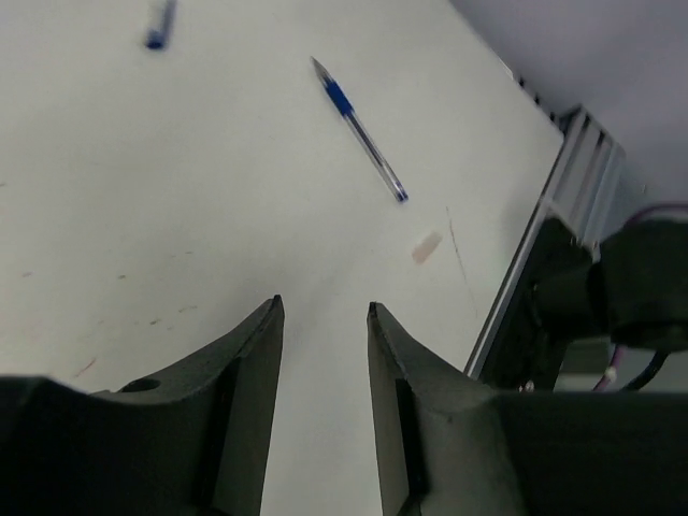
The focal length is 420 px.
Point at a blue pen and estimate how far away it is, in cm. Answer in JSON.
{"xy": [345, 108], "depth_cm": 34.3}
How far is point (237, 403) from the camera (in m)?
0.085
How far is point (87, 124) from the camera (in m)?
0.252
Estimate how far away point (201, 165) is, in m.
0.279
